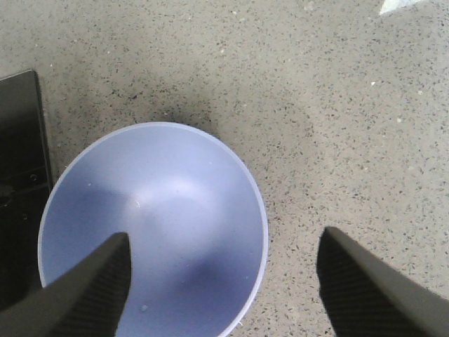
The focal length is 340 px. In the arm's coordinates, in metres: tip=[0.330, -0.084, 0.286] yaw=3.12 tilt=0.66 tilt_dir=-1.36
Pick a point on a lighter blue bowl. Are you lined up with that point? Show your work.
Lighter blue bowl: pixel (163, 182)
Going straight down, the gripper lands at: (257, 256)
Gap right in the picture: about -0.080 m
Gap up in the picture: about 0.062 m
Picture right, in the arm's axes = (cos(yaw), sin(yaw)) = (cos(3.12), sin(3.12)) = (-1.000, 0.022)
Picture up, in the arm's axes = (-sin(yaw), cos(yaw)) = (-0.022, -1.000)
Move = gap right * picture right + gap up * picture up = -0.080 * (-1.000, 0.022) + 0.062 * (-0.022, -1.000) = (0.079, -0.064) m
New position = tip + move = (0.330, -0.084) + (0.079, -0.064) = (0.409, -0.148) m
Distance to move = sqrt(0.079^2 + (-0.064)^2) = 0.102 m
Lined up (within 0.02 m)? 0.102 >= 0.02, so no
